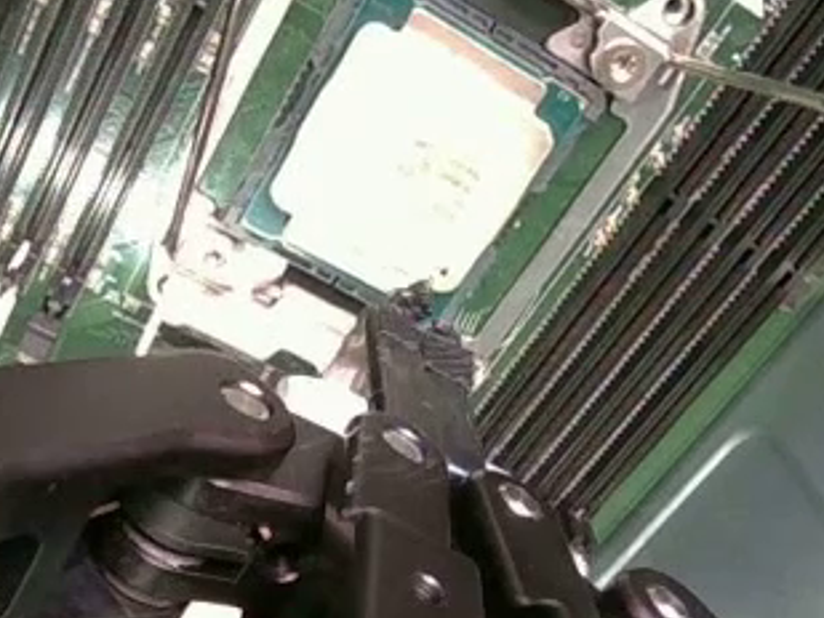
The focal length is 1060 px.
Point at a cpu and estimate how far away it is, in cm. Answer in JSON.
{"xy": [417, 145], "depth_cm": 19.3}
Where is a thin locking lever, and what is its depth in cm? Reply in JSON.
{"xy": [801, 99], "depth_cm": 15.0}
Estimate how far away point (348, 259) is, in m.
0.207
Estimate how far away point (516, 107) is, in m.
0.190
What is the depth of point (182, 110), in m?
0.197
